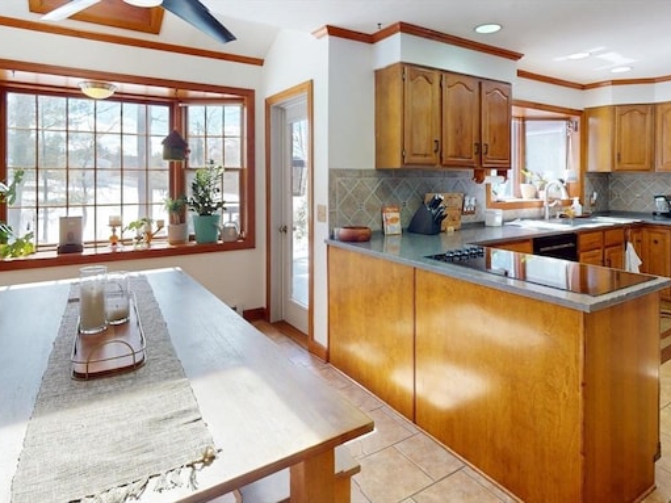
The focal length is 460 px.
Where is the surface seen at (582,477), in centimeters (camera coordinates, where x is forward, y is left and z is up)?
(173, -91, -84)

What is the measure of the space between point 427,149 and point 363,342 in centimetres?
149

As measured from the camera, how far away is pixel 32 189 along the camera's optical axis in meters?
3.63

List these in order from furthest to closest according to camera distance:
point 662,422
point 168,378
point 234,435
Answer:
1. point 662,422
2. point 168,378
3. point 234,435

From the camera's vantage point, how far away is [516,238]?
11.4 feet

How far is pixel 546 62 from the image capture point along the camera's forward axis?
4.28 m

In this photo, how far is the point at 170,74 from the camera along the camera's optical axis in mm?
3782

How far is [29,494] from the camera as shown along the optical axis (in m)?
0.75

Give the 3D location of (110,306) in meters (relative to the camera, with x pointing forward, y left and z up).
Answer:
(1.61, 0.80, -0.20)

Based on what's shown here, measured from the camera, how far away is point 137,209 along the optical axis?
13.4ft

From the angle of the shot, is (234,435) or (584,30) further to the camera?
(584,30)

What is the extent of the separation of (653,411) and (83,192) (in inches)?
163

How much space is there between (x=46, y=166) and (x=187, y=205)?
1153 millimetres

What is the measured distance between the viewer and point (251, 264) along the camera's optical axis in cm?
435

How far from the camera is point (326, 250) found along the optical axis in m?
3.41

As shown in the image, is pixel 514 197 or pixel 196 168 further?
pixel 514 197

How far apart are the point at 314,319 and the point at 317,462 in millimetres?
2664

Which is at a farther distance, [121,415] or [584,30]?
[584,30]

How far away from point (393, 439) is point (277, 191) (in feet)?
8.35

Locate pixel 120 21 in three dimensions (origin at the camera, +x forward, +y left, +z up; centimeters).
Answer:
(350, 168, 179)

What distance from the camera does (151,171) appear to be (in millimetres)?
4105

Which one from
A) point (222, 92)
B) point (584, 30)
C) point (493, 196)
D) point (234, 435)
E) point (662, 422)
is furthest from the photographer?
point (493, 196)

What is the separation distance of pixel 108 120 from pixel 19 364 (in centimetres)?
317
